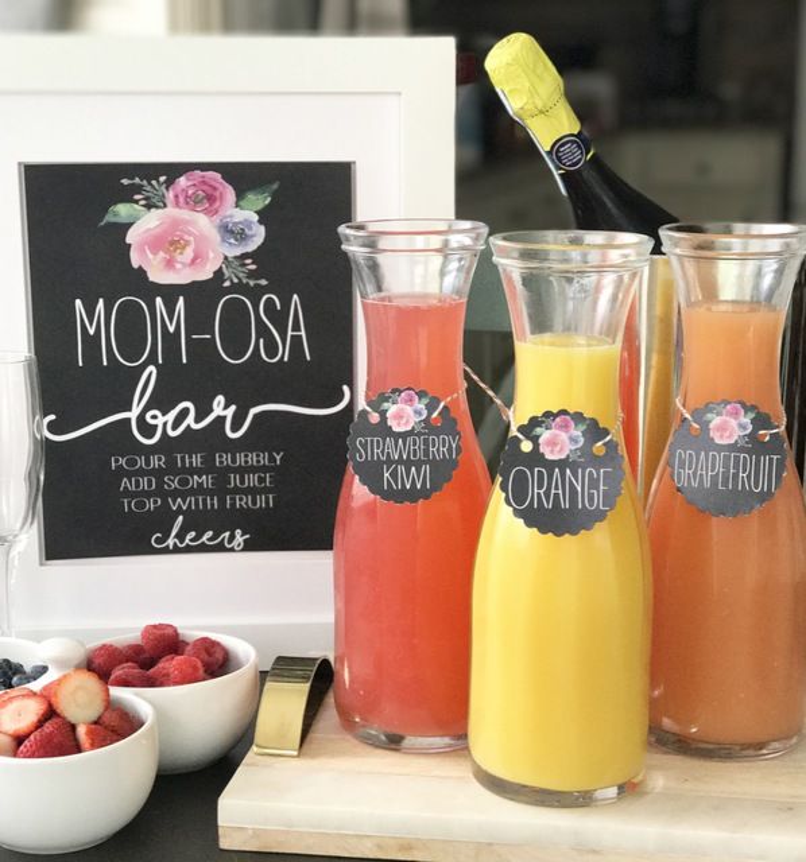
[request] How far back from the lens is the pink juice carafe at (407, 490)? (in cm) Use a full sentence.
[reply] The pink juice carafe at (407, 490) lies at roughly 91.9 cm from the camera.
[request] Need depth of the chalkboard label tag at (561, 473) from the camera. (in cm) Use a full sentence.
[reply] From the lens, the chalkboard label tag at (561, 473) is about 86.8 cm away.
[request] How far does the sliced strawberry at (78, 697) lie from the point of view of this shot? (in cm) Use a full sentence.
[reply] The camera's distance to the sliced strawberry at (78, 697) comes out to 88.4 cm.
[request] distance camera the bowl of raspberries at (185, 688)
(in cm) Use a full sentence.
[reply] From the lens, the bowl of raspberries at (185, 688) is about 93.2 cm away.
[request] Find the distance between the pink juice carafe at (407, 490) and the sliced strawberry at (78, 697). (in cm) Use a full sentence.
[reply] distance from the pink juice carafe at (407, 490) to the sliced strawberry at (78, 697) is roughly 18.4 cm
